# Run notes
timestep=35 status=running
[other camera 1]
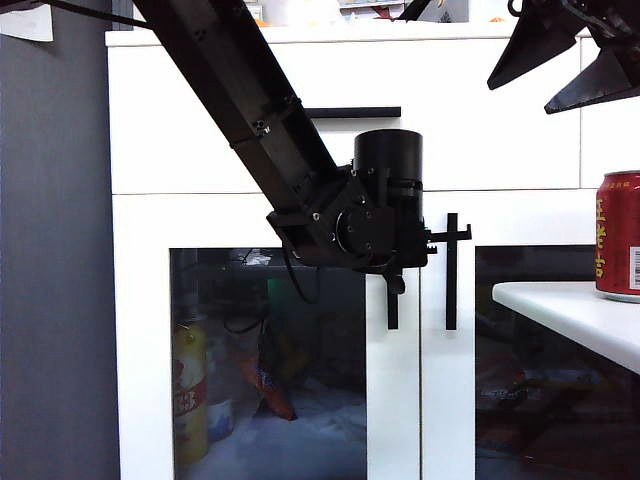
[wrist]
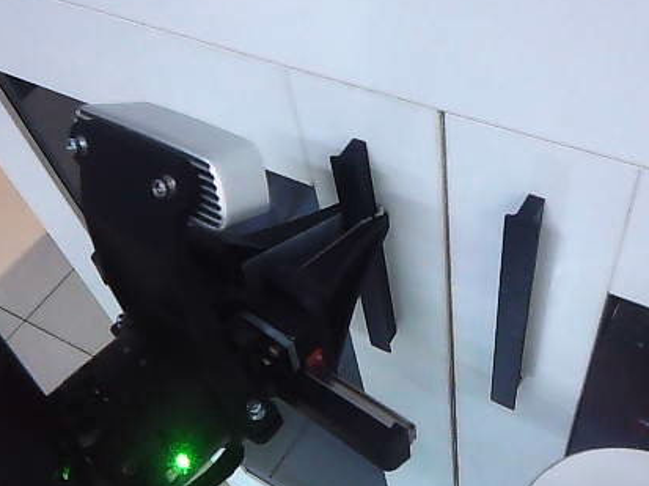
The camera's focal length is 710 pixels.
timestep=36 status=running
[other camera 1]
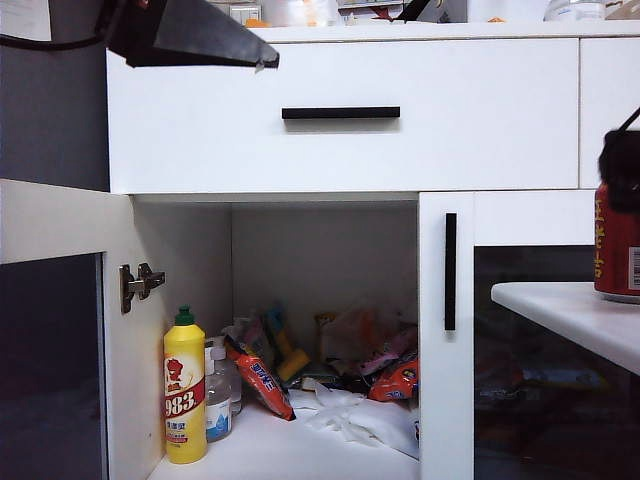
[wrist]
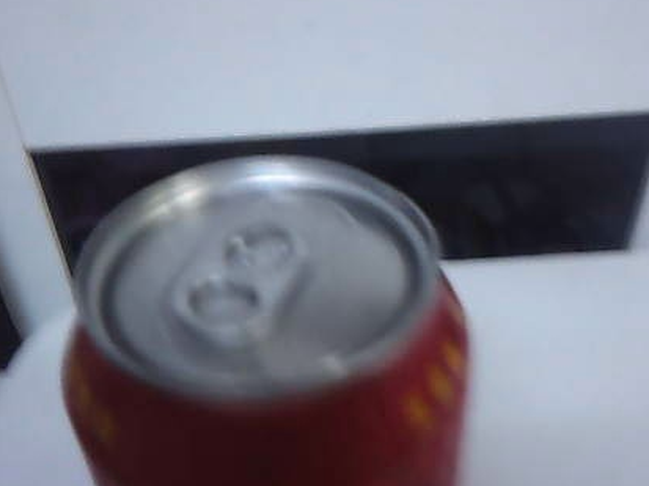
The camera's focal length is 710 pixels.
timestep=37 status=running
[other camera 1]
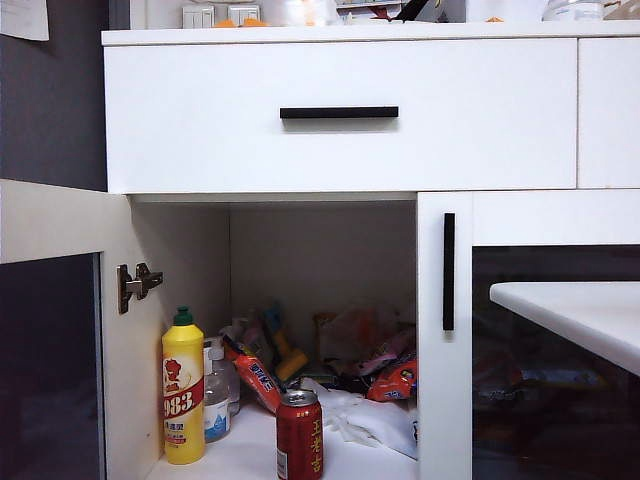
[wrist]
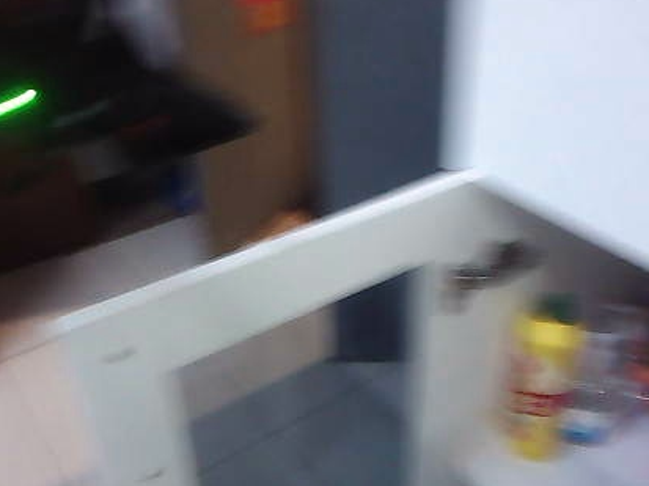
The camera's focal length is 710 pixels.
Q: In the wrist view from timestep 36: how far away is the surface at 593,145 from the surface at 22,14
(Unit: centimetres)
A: 22.0
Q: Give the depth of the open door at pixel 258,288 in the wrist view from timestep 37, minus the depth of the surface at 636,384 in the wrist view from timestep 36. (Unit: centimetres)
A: 32.3
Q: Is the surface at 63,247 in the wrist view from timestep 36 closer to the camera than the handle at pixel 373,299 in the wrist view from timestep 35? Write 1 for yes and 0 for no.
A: 1
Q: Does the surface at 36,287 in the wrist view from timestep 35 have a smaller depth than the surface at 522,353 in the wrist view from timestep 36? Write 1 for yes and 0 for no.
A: 0
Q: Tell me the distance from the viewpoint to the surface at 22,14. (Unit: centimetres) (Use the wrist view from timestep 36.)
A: 24.8
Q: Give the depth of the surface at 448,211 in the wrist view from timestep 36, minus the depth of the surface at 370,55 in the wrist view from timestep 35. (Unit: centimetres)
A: 5.3
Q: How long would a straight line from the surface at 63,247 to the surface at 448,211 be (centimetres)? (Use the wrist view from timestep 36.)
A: 16.6
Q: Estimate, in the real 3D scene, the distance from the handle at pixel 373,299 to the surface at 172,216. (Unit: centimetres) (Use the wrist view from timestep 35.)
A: 17.3
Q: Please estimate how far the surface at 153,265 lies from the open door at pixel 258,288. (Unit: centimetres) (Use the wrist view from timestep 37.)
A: 162.6
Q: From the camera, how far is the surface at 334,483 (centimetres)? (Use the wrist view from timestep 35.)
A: 84.5
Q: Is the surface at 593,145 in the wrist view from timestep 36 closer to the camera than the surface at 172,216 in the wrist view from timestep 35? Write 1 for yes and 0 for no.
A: 0
